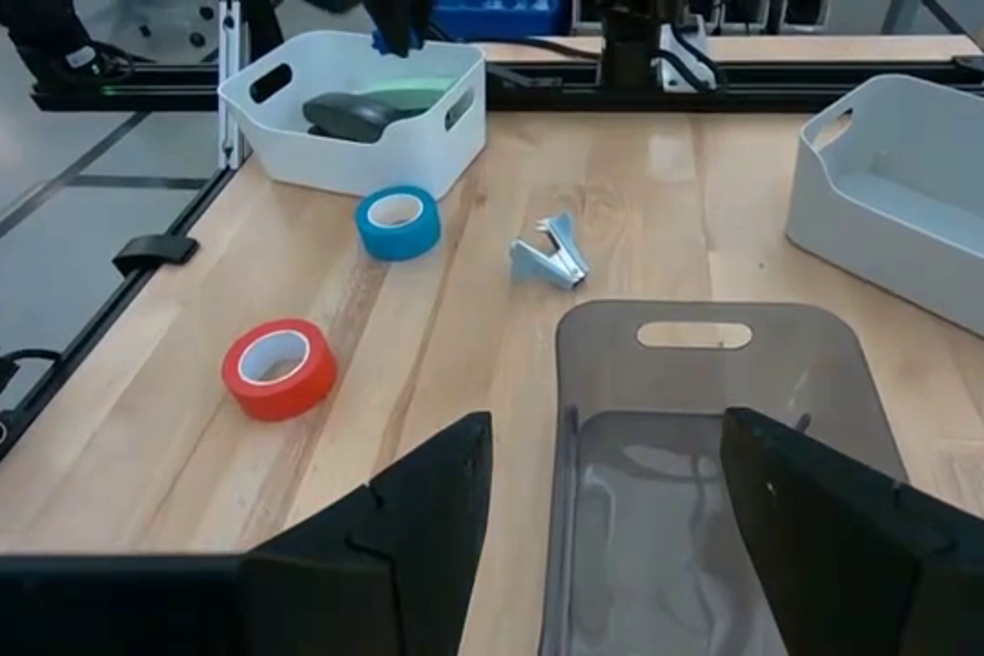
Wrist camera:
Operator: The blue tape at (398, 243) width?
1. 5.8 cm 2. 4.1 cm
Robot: 1
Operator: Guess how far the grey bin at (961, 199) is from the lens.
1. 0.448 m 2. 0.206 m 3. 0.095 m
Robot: 1
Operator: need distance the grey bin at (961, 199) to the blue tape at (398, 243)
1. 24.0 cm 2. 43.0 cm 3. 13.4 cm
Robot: 2
